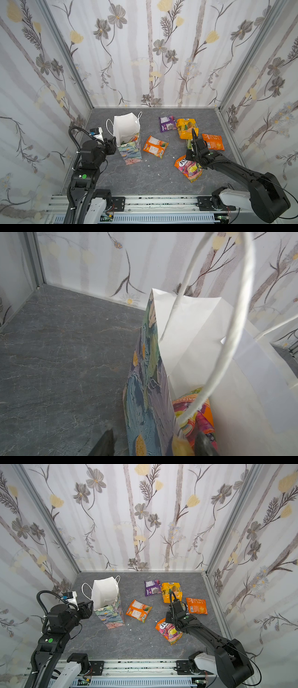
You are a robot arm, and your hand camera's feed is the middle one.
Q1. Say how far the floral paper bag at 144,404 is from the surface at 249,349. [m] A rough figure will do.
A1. 0.15 m.

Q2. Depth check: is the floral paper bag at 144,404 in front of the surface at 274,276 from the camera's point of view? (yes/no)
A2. Yes.

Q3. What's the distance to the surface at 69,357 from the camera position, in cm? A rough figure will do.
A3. 40 cm.

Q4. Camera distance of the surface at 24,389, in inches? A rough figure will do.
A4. 13 in.

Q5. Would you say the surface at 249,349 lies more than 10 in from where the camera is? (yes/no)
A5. No.

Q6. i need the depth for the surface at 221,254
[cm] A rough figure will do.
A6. 52 cm.

